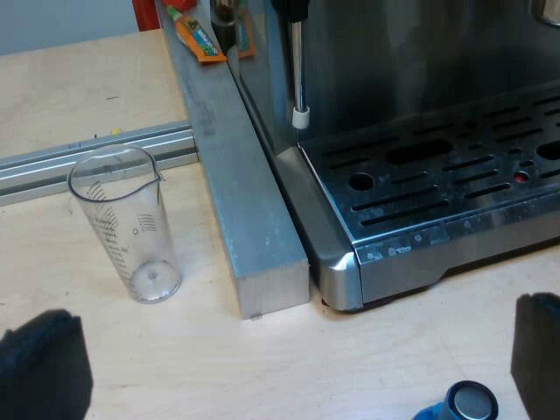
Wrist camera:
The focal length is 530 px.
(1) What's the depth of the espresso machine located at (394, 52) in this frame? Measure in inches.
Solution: 15.5 in
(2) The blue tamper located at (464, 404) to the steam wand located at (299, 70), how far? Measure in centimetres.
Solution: 23.6 cm
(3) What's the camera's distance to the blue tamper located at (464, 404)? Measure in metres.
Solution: 0.260 m
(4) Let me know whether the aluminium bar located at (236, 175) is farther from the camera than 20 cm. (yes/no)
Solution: Yes
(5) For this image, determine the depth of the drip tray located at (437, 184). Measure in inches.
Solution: 15.1 in
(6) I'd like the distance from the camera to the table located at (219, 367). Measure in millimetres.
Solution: 352 mm
